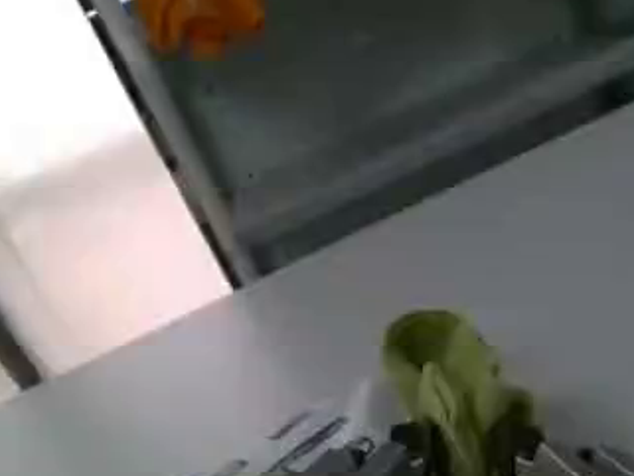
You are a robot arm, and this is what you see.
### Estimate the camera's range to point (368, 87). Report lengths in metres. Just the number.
1.497

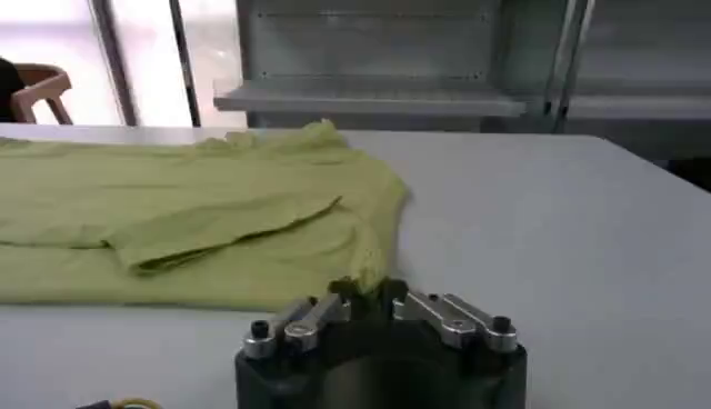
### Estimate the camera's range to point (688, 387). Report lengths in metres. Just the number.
0.172

